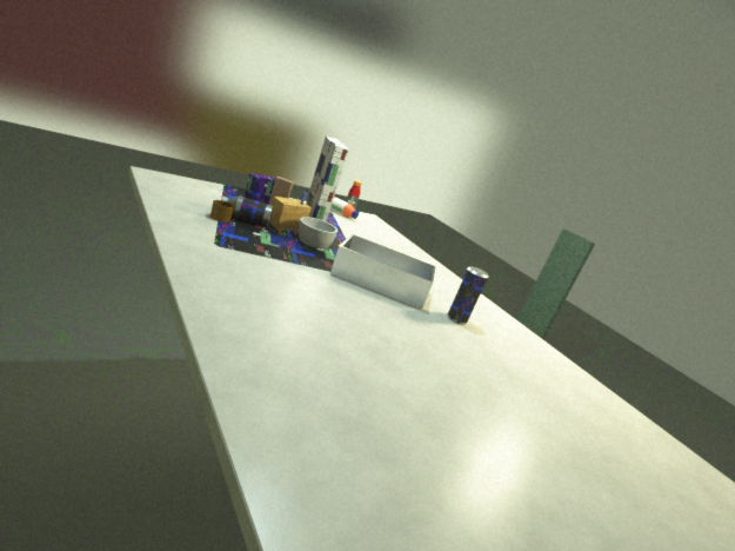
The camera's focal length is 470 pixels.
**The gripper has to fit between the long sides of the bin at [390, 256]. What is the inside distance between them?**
13.4 centimeters

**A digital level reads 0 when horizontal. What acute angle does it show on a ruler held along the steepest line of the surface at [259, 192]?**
90 degrees

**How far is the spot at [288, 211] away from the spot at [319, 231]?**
12.4 centimeters

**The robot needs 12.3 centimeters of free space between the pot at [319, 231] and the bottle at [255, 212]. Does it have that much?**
No

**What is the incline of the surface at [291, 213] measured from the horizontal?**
90 degrees

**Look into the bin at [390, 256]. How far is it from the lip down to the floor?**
6.8 centimeters

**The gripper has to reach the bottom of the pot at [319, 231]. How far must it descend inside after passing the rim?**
4.8 centimeters

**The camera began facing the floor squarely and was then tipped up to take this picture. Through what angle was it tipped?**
71 degrees

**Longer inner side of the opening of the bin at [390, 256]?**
22.8 centimeters

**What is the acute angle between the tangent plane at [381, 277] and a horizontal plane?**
90 degrees

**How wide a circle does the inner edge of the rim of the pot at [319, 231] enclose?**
9.7 centimeters

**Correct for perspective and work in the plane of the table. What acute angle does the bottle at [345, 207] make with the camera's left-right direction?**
31 degrees

